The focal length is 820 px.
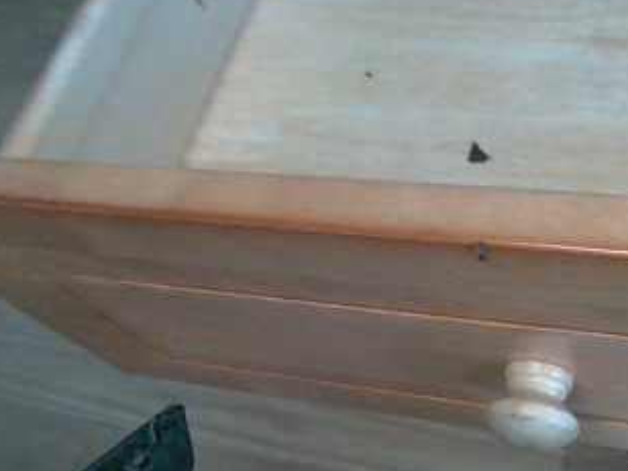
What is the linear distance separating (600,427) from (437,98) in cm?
14.8

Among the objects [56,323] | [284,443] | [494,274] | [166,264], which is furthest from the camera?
[284,443]

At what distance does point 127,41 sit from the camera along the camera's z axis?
0.317m

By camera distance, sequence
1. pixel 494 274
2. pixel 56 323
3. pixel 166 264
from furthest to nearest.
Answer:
pixel 56 323, pixel 166 264, pixel 494 274

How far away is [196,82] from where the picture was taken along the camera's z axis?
0.358 meters

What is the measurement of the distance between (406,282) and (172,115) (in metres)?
0.184

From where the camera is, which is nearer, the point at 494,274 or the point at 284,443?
the point at 494,274

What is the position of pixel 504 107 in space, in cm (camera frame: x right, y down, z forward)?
(7.5, -5.1, 31.3)

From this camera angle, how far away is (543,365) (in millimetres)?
208

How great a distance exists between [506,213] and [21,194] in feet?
0.411

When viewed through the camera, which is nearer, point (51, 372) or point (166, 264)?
point (166, 264)

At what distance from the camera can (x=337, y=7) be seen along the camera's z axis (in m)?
0.376

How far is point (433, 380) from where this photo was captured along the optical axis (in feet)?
0.810

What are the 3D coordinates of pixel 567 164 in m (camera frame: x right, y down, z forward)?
(0.093, -0.026, 0.289)

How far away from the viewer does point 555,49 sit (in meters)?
0.318

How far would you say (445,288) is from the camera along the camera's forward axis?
185 millimetres

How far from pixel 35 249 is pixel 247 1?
191 mm

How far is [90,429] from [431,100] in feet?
1.557

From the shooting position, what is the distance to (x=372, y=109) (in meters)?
0.337

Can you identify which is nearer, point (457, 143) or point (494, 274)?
point (494, 274)

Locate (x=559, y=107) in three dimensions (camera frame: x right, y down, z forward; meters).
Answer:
(0.095, -0.050, 0.303)

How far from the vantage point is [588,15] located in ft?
1.051

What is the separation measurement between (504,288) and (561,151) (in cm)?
13.4
